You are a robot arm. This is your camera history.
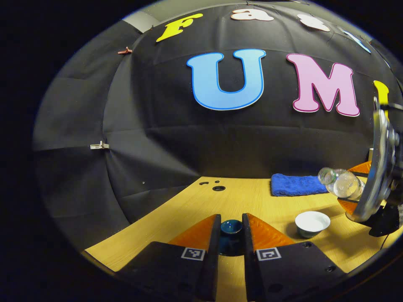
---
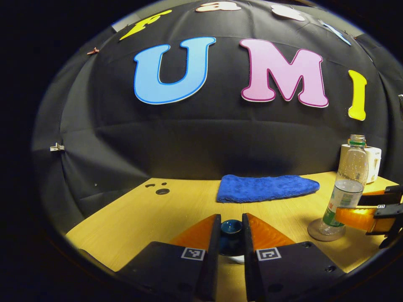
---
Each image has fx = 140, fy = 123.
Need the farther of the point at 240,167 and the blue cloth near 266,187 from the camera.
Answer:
point at 240,167
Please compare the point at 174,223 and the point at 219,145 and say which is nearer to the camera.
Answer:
point at 174,223
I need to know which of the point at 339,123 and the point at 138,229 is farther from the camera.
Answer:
point at 339,123
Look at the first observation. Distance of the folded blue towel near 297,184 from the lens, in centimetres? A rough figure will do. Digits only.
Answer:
41
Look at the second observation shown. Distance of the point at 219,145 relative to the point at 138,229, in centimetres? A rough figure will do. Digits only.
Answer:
39
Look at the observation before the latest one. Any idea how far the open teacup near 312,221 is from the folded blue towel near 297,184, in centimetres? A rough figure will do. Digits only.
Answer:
27
